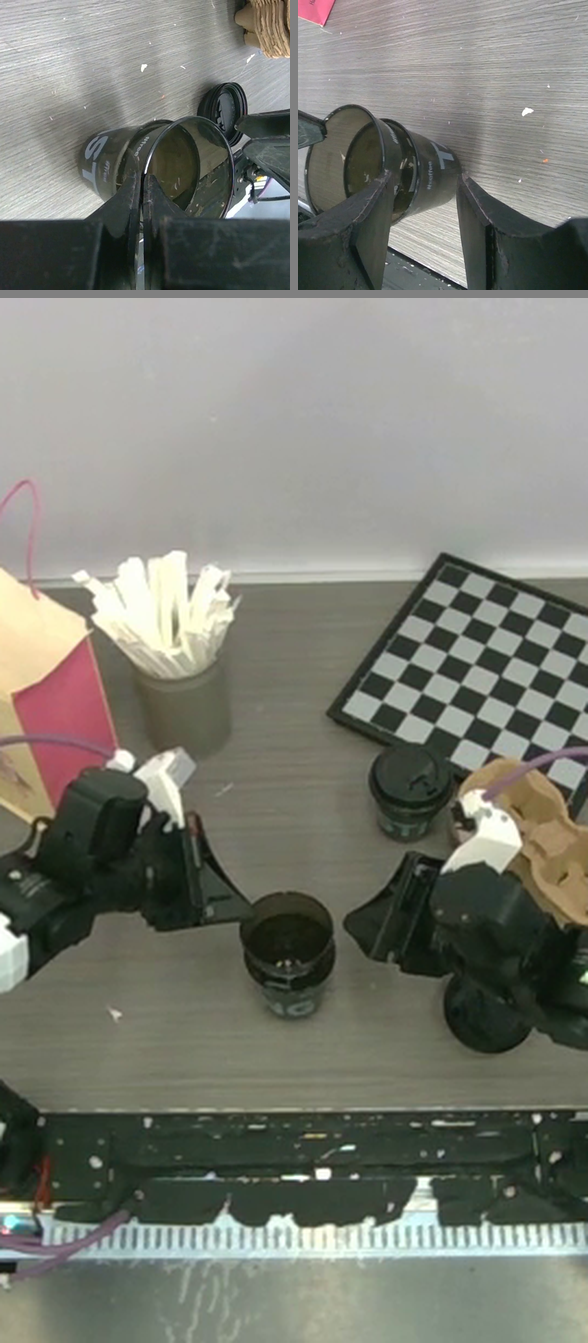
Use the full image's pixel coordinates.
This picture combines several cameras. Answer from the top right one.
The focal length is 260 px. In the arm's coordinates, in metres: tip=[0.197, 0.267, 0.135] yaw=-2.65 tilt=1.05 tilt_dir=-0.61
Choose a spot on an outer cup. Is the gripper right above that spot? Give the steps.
Outer cup: pixel (430, 172)
Spot straight below the gripper: (507, 168)
Error right in the picture ≈ -0.032 m
Error up in the picture ≈ -0.001 m
Picture right, in the arm's axes = (cos(yaw), sin(yaw)) = (cos(-2.65), sin(-2.65)) = (-0.882, -0.472)
Picture up, in the arm's axes = (-sin(yaw), cos(yaw)) = (0.472, -0.882)
Move = error right × picture right + error up × picture up = -0.032 × (-0.882, -0.472) + (-0.001) × (0.472, -0.882) = (0.028, 0.016) m
Target = tip + move = (0.197, 0.267) + (0.028, 0.016) = (0.225, 0.283) m
Distance to move = √(0.028² + 0.016²) = 0.032 m
Lined up (within 0.02 m)? 0.032 ≥ 0.02, so no
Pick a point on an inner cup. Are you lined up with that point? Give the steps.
Inner cup: pixel (327, 169)
Spot straight below the gripper: (507, 168)
Error right in the picture ≈ -0.101 m
Error up in the picture ≈ 0.002 m
Picture right, in the arm's axes = (cos(yaw), sin(yaw)) = (cos(-2.65), sin(-2.65)) = (-0.882, -0.472)
Picture up, in the arm's axes = (-sin(yaw), cos(yaw)) = (0.472, -0.882)
Move = error right × picture right + error up × picture up = -0.101 × (-0.882, -0.472) + 0.002 × (0.472, -0.882) = (0.090, 0.046) m
Target = tip + move = (0.197, 0.267) + (0.090, 0.046) = (0.287, 0.313) m
Distance to move = √(0.090² + 0.046²) = 0.101 m
Lined up (within 0.02 m)? 0.101 ≥ 0.02, so no
